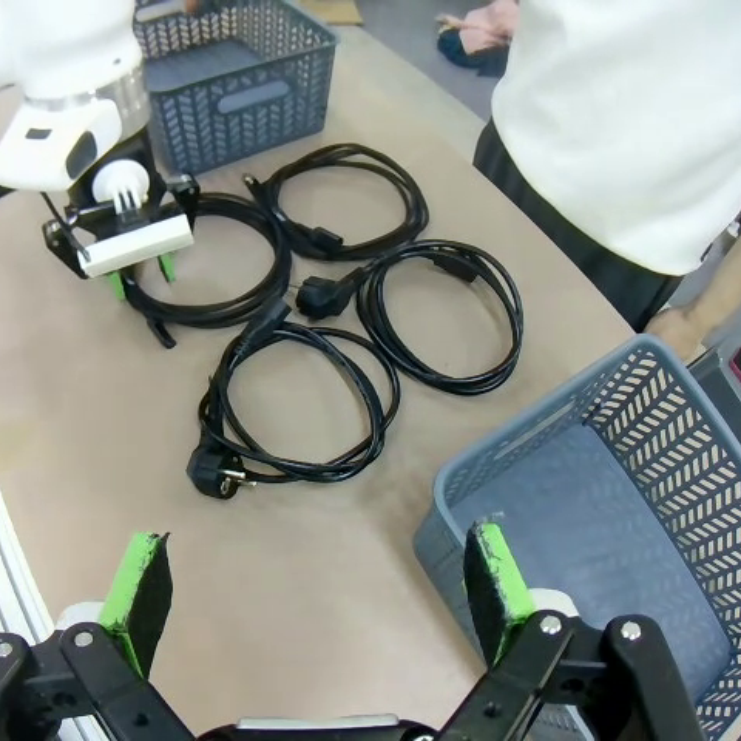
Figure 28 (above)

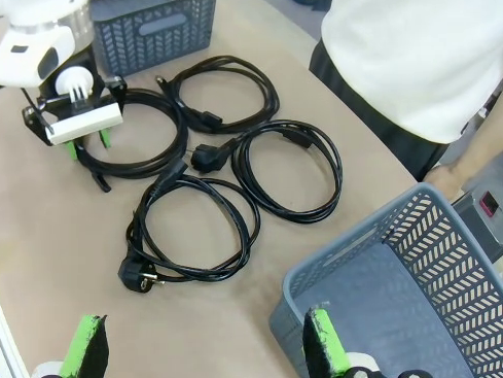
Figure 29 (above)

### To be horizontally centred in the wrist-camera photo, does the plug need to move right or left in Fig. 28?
right

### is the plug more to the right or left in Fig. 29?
left

